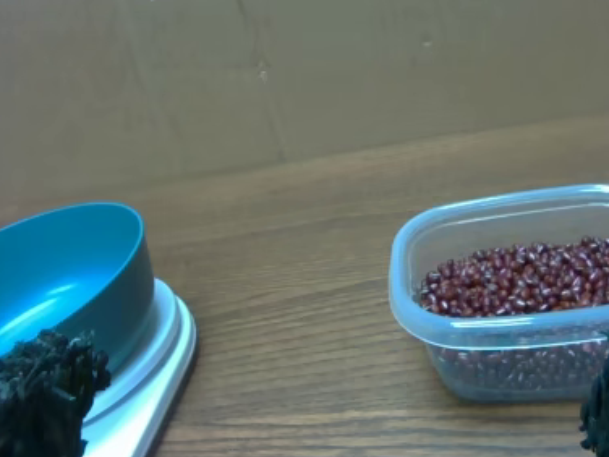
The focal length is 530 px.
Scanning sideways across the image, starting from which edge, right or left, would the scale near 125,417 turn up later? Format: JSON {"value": "right"}
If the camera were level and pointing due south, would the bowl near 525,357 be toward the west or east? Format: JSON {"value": "west"}
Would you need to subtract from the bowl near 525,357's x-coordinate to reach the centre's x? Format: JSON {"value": "yes"}
